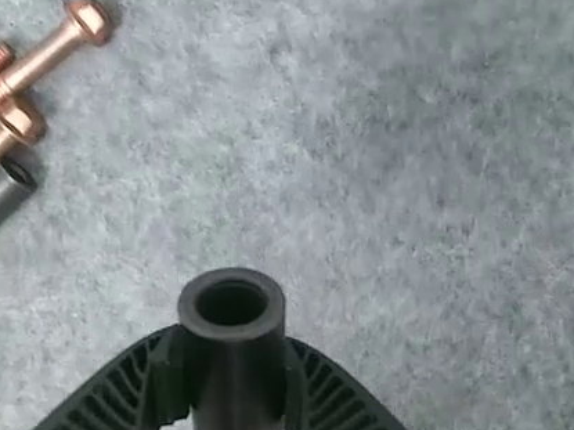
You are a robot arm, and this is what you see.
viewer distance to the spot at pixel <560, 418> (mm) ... 218
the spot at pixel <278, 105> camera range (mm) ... 233
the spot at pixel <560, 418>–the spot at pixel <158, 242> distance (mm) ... 158
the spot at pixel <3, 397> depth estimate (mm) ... 241
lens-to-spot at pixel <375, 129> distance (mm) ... 229
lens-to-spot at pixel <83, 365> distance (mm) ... 238
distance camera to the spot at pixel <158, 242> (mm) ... 237
